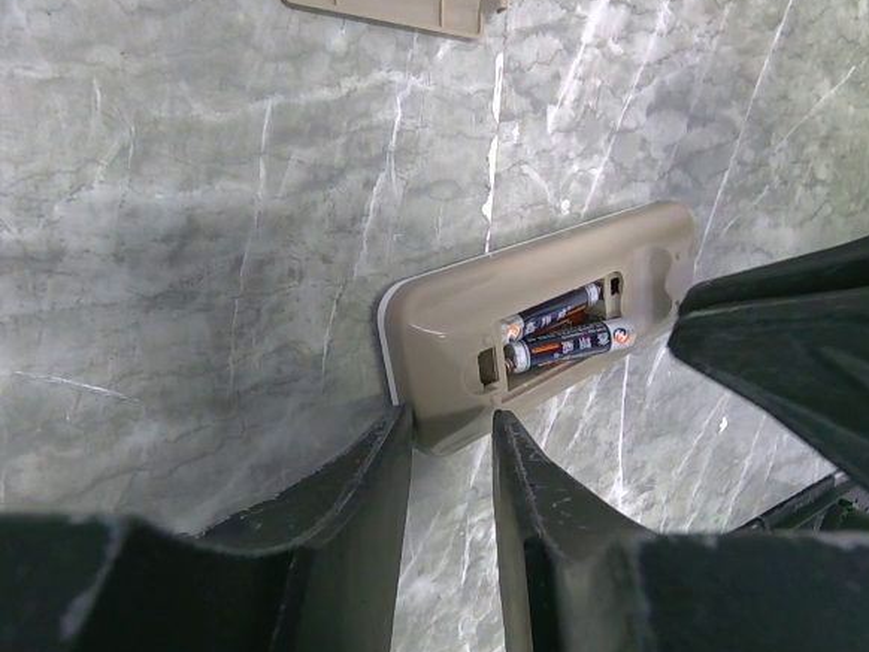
### How much more must the gripper move forward for its fingers to be level with the detached battery cover @ (x=459, y=23)? Roughly is fine. Use a full sentence.
The along-axis distance from the fingertips to the detached battery cover @ (x=459, y=23) works out to 3 inches.

